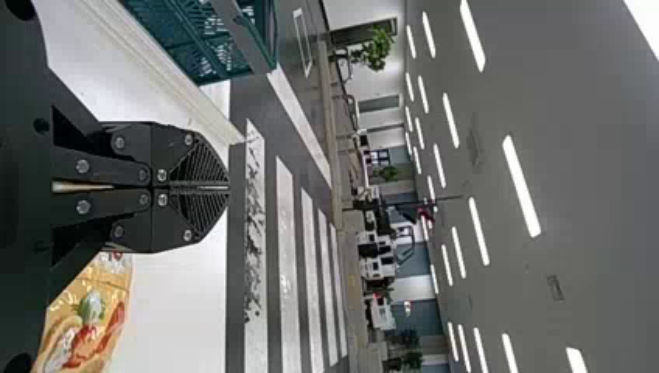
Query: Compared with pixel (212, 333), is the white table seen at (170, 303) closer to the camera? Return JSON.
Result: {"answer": true}
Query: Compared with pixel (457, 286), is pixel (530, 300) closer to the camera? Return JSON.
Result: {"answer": true}
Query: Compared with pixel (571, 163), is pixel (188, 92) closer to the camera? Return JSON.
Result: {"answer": true}
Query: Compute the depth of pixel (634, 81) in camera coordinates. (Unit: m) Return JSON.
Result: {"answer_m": 2.09}
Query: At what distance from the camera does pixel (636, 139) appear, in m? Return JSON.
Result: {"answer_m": 2.15}
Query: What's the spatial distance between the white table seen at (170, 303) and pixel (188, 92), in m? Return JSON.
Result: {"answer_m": 0.33}
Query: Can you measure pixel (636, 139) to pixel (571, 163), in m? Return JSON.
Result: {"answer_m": 0.81}
